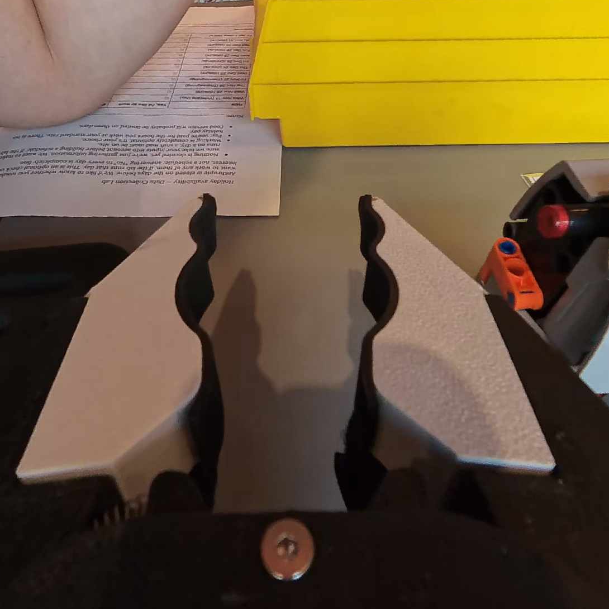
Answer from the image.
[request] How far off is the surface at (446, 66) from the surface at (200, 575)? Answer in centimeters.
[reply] 25.5 cm
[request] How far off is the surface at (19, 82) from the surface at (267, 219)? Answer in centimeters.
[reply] 16.7 cm
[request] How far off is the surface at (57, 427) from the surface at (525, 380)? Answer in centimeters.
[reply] 7.4 cm
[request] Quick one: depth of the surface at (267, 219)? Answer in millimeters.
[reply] 251 mm
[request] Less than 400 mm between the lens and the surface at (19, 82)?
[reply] Yes
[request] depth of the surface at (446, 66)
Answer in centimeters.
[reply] 23.1 cm
